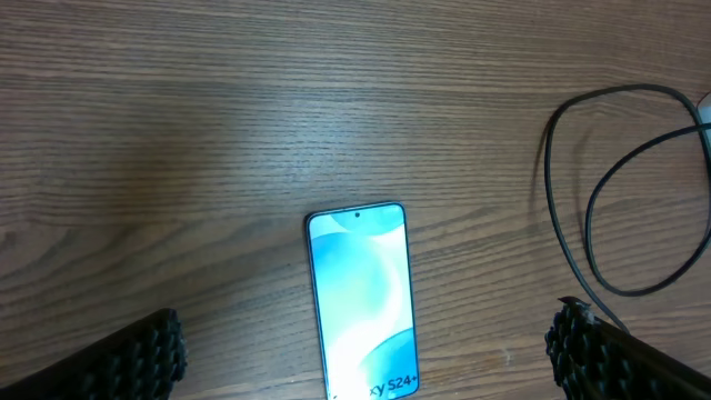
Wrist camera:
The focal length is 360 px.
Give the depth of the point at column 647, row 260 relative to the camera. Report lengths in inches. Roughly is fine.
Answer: 14 in
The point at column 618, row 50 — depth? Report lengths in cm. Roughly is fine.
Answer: 33 cm
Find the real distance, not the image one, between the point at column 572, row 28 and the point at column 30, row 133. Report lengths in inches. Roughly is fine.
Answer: 16 in
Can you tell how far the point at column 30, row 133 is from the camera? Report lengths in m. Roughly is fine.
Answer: 0.21 m
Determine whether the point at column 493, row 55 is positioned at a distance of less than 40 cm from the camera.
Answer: Yes
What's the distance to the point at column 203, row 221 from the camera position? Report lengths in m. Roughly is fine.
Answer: 0.24 m
